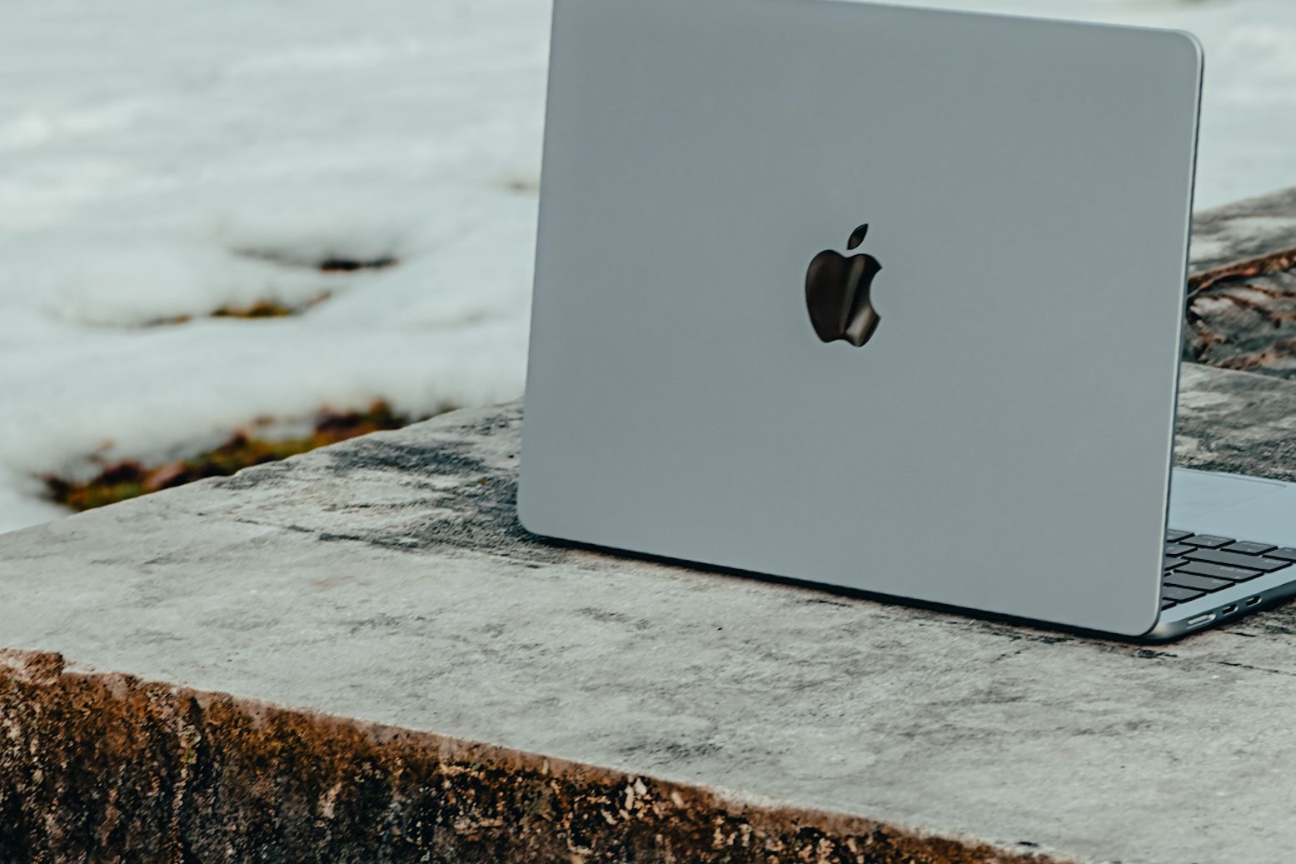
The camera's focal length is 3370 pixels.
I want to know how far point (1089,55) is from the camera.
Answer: Maybe 1.12 metres.
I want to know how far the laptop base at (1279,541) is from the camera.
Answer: Maybe 1.25 metres.
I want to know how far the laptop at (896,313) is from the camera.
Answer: Maybe 1.16 metres.
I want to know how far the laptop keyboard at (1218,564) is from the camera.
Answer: Maybe 1.22 metres.
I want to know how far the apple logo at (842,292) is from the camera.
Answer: Maybe 1.17 metres.
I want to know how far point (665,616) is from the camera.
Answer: Maybe 1.19 metres.
